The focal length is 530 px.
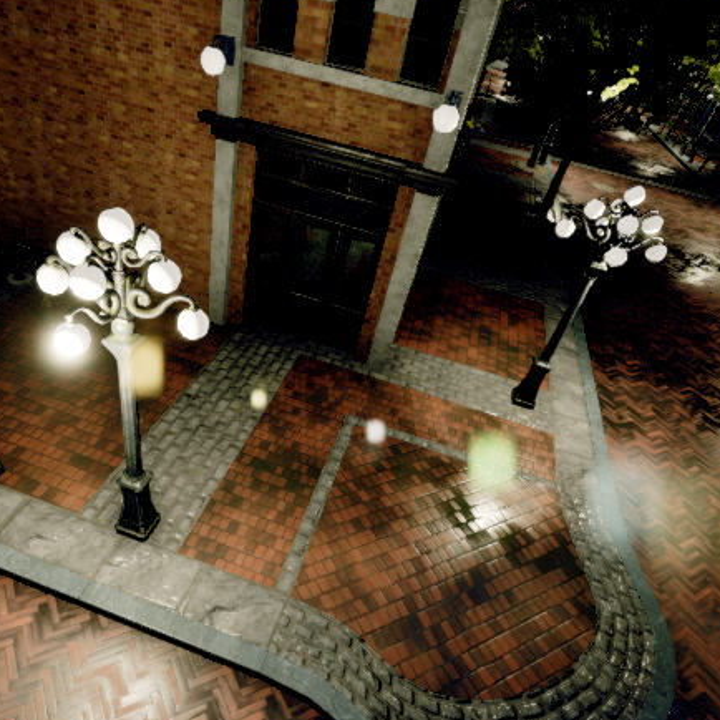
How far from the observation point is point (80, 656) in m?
4.63

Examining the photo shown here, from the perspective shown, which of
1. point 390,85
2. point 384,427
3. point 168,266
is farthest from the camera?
point 384,427

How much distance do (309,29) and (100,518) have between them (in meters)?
6.58

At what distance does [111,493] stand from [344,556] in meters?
2.92

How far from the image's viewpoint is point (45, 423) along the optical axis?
6.73 meters

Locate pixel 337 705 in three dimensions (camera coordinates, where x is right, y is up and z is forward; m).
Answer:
(-0.22, -3.29, 4.74)

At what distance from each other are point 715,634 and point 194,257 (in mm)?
9153

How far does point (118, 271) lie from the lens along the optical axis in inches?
157

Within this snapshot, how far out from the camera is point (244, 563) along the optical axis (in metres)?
5.75

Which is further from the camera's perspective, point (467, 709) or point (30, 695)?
point (467, 709)

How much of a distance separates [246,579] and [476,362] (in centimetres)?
643

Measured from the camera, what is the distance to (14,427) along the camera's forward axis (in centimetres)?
657

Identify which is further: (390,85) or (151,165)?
(151,165)

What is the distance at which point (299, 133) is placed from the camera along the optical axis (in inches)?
304

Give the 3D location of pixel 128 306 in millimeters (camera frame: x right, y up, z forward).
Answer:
(-1863, 421, 4146)

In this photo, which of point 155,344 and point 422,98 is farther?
point 155,344

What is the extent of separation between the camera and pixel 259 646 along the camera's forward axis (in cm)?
501

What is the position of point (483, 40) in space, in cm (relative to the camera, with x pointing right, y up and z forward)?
(138, 365, 673)

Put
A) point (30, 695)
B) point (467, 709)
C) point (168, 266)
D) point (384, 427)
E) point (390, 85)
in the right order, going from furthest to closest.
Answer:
point (384, 427) → point (390, 85) → point (467, 709) → point (30, 695) → point (168, 266)

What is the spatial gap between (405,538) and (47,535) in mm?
4206

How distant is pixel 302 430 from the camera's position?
25.5 feet

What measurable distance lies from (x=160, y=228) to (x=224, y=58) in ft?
9.84

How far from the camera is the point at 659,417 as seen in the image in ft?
34.5
